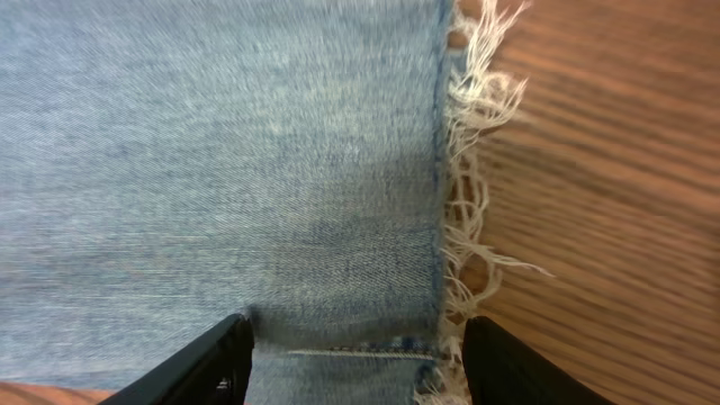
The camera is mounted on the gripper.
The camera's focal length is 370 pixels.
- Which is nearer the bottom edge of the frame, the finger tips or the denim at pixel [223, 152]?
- The finger tips
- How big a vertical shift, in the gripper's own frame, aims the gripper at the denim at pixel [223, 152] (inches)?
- Up 1.3 inches
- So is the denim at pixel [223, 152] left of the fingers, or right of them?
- Left
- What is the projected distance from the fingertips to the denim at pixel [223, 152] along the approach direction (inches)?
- 2.0 inches
